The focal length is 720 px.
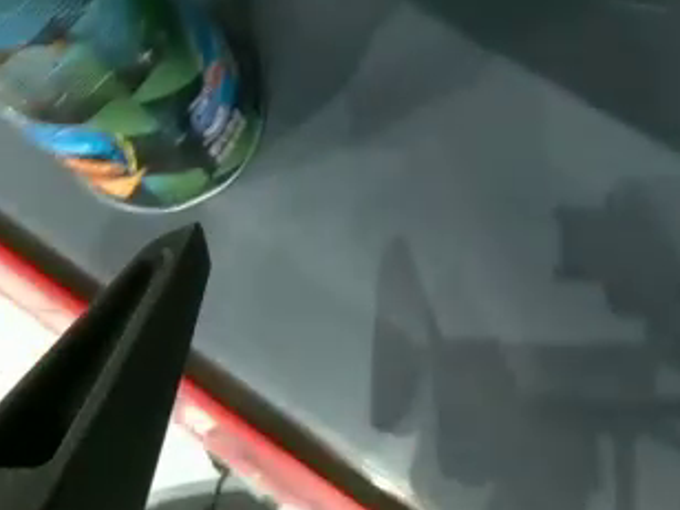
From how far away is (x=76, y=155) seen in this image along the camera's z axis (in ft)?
0.748

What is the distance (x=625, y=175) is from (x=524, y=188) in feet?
0.125

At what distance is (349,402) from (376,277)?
44mm

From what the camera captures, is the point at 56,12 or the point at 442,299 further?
the point at 442,299

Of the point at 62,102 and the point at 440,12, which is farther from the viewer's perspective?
the point at 440,12

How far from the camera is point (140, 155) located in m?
0.232

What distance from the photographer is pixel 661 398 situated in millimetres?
234

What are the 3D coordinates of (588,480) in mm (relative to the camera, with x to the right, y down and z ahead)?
(83, 76, 231)

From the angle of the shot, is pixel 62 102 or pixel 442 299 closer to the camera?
pixel 62 102

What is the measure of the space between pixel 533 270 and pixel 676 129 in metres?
0.078

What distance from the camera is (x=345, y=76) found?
275mm

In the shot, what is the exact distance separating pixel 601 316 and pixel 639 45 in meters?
0.108

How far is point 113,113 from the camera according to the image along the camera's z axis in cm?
21.1

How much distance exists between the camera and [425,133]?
26.6 centimetres

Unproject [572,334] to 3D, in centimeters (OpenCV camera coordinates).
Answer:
(8.1, 2.8, 24.2)

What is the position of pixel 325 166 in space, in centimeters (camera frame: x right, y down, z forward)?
(-0.4, -3.2, 26.7)

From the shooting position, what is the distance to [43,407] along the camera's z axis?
90 millimetres

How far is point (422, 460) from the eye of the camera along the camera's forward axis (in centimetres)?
23.8

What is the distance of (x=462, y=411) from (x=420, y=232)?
0.212 ft

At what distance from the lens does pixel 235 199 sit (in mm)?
267
